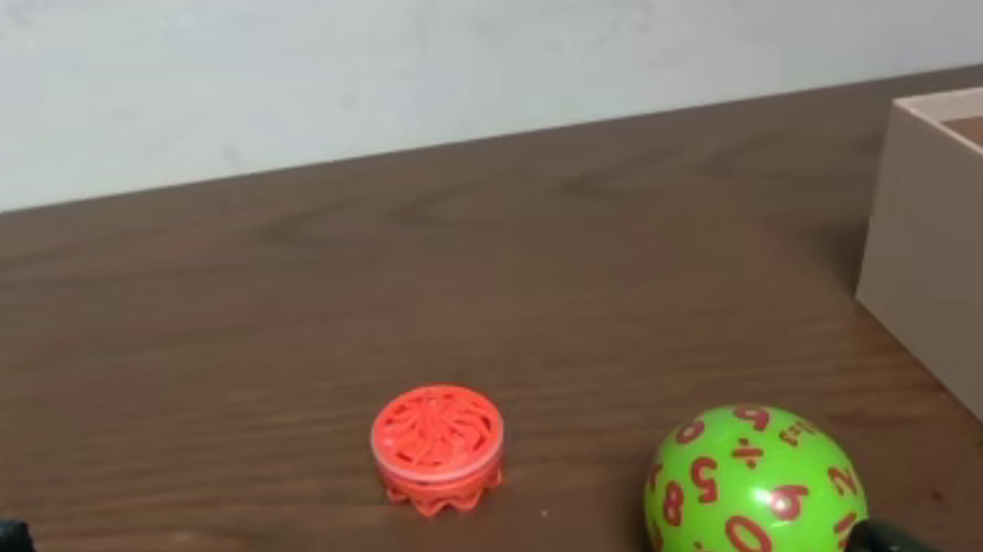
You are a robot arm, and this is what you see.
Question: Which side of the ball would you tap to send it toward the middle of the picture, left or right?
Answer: Right.

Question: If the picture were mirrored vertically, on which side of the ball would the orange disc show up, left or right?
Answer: Left.

